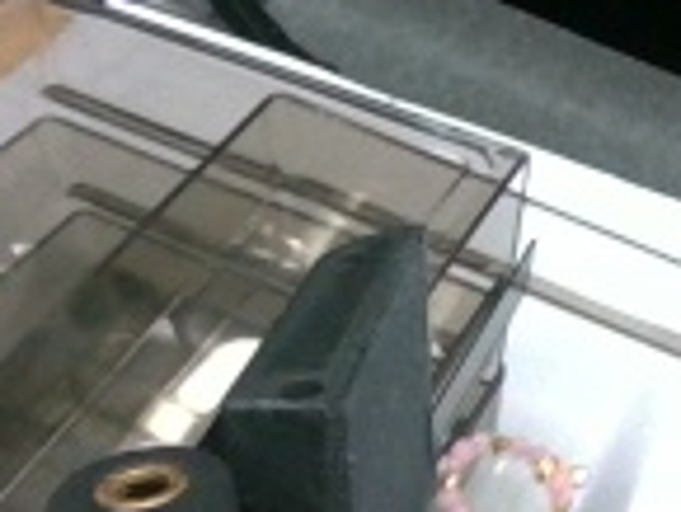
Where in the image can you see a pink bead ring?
(509,486)

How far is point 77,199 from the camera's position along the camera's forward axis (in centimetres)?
29.8

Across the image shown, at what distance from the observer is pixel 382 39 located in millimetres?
1453

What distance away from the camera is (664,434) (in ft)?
0.932

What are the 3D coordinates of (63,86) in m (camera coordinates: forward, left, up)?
(0.270, 0.065, 0.041)

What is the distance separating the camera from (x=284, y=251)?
0.255 metres

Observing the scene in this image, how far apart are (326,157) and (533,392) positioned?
0.338 ft

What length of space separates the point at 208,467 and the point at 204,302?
0.176 metres

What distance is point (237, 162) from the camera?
240mm

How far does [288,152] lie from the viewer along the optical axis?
0.788 ft

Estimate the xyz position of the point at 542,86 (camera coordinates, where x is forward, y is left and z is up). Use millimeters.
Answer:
(1378, -276, 232)

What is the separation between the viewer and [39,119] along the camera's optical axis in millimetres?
278

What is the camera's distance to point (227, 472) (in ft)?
0.248

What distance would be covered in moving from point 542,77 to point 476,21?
155mm
